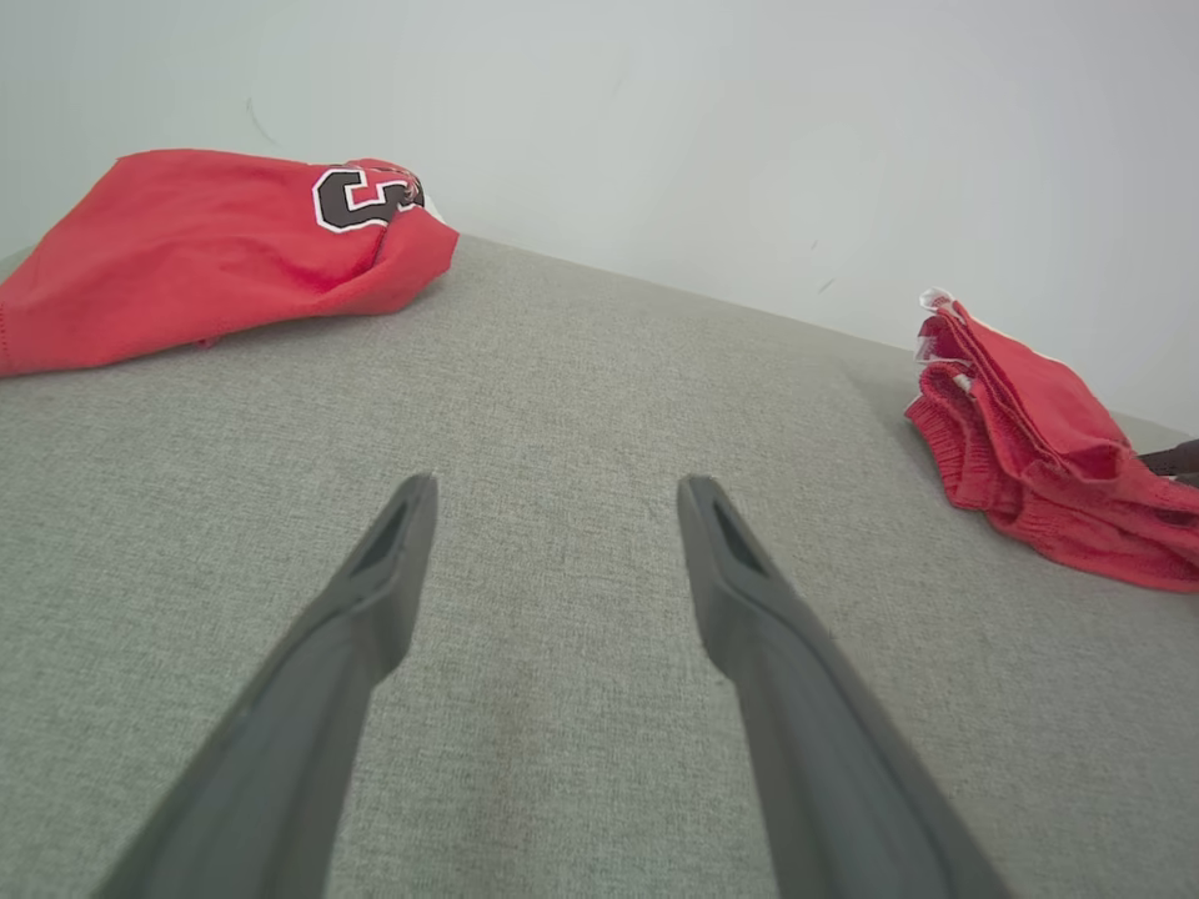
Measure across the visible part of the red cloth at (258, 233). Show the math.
Actual span ~ 18.9 cm
Edge pixels: (7, 280), (423, 203)
Span in pixels = sqrt((423 - 7)**2 + (280 - 203)**2) = 423 px
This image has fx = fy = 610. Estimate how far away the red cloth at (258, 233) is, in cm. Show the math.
Depth = focal length * actual span / span in pixels = 610 * 18.9 / 423 = 27.3 cm
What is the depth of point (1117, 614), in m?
0.26
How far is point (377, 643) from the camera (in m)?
0.08
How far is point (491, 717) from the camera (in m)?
0.17
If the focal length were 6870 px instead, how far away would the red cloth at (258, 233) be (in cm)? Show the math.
Depth = focal length * actual span / span in pixels = 6870 * 18.9 / 423 = 307.0 cm
